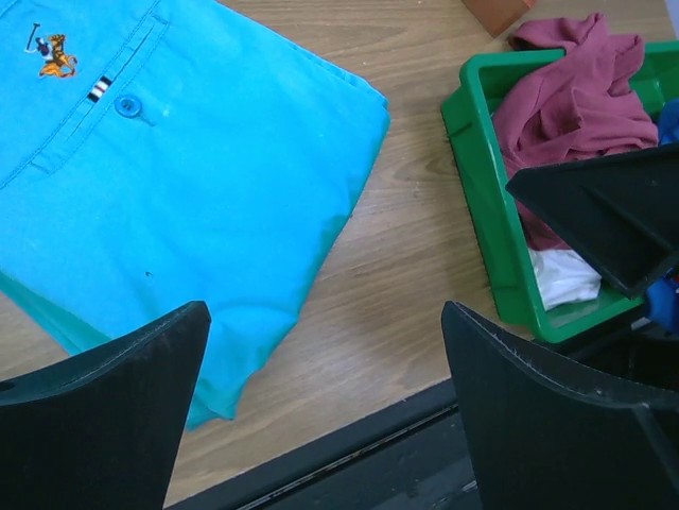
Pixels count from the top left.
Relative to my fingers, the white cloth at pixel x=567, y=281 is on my right.
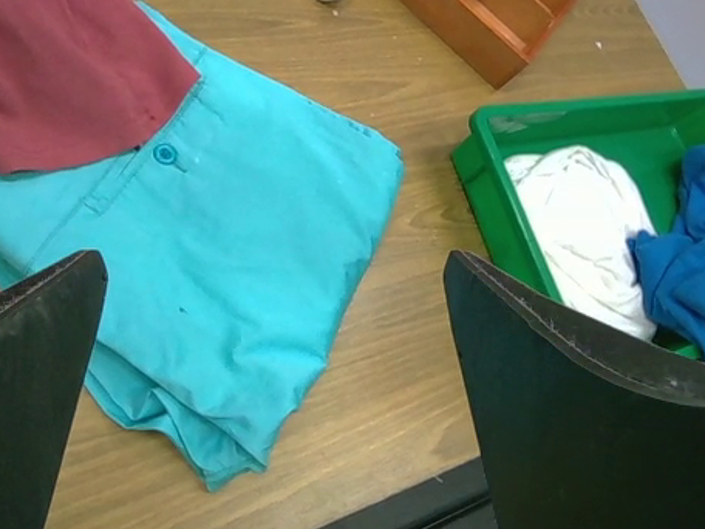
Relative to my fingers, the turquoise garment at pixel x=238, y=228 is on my left.
